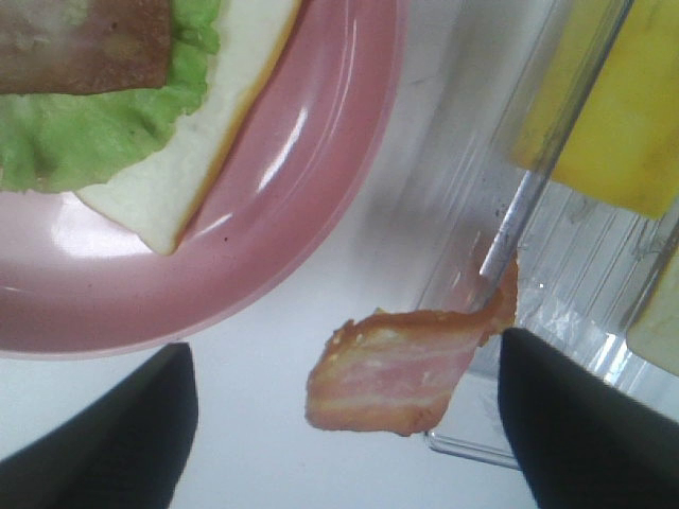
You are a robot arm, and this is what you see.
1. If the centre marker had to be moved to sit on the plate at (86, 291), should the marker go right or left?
left
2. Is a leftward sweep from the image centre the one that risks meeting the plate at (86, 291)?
yes
